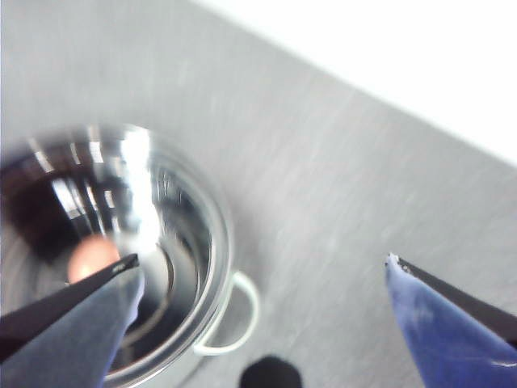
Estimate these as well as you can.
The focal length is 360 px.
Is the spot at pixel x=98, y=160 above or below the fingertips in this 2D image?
above

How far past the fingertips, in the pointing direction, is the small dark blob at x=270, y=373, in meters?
approx. 0.189 m

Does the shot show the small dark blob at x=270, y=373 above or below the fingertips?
below

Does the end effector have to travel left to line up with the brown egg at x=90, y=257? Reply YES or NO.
YES

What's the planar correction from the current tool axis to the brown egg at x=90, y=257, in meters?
0.165 m left, 0.111 m down

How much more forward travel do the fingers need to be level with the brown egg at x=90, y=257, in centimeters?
approx. 18.7 cm

